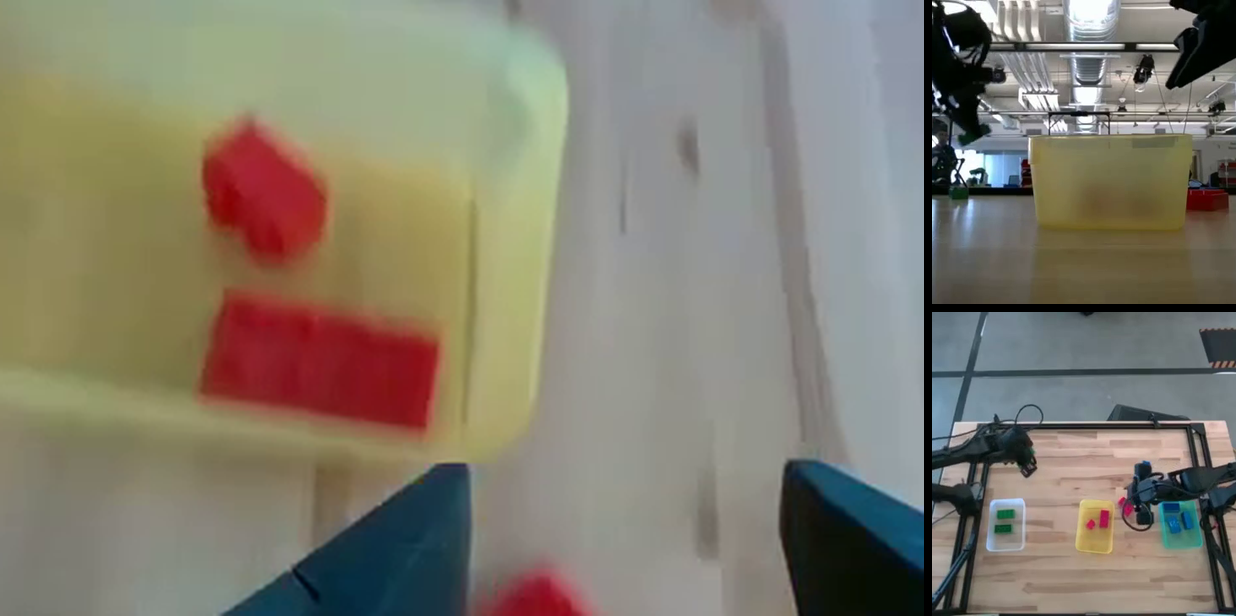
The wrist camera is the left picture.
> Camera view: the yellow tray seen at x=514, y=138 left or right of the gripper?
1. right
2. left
2.
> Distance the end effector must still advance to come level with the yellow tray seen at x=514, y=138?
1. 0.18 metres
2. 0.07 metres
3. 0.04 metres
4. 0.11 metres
1.
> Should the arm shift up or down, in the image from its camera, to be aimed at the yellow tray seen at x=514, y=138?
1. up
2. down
1.
